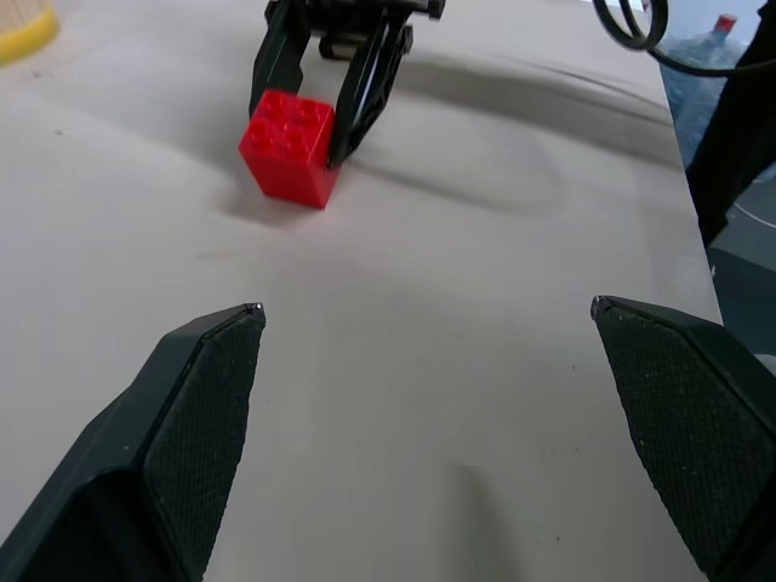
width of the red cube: 1.4 in
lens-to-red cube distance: 7.7 in
